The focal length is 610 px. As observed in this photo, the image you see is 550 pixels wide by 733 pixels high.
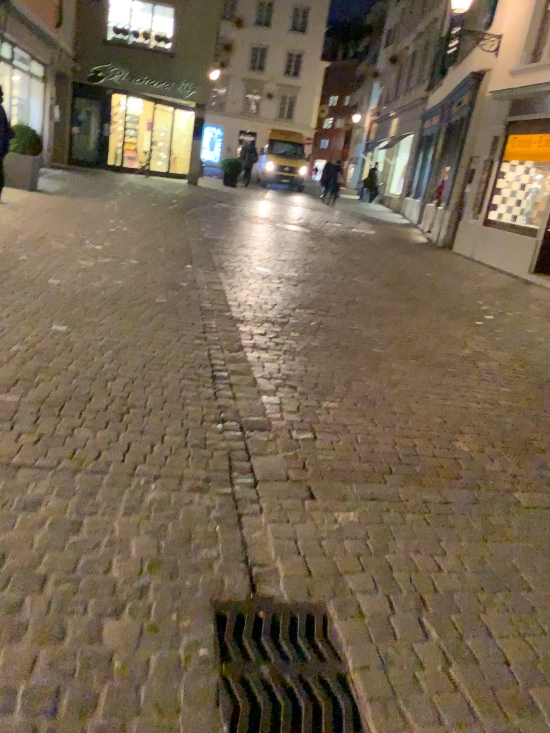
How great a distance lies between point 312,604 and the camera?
6.50ft

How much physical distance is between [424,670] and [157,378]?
2.28 metres

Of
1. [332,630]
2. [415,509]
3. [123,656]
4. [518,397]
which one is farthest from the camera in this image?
[518,397]

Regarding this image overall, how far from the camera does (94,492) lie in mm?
2342

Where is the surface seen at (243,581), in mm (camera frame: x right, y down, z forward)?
(-102, 745, 2027)

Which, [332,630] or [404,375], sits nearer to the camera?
[332,630]

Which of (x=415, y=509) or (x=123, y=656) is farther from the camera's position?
(x=415, y=509)

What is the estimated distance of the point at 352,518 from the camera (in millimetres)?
2479

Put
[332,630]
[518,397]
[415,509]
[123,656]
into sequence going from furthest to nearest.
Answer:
[518,397] > [415,509] > [332,630] > [123,656]

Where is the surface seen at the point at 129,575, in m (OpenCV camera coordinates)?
(-0.46, 0.69, 1.94)

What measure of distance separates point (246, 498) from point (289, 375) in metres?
1.59

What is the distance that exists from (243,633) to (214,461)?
1.02 m

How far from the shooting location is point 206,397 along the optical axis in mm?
3445

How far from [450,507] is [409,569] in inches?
22.3

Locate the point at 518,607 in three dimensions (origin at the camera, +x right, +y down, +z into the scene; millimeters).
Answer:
(844, 858, 2092)

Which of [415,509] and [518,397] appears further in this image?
[518,397]

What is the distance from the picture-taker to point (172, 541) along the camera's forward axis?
2.15 meters

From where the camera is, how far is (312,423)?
10.9ft

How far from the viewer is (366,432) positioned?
3330 millimetres

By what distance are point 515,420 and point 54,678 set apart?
3.14 meters

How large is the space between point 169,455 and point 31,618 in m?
1.11

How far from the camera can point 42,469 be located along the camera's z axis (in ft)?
7.98

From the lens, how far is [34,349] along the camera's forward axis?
3.61 m
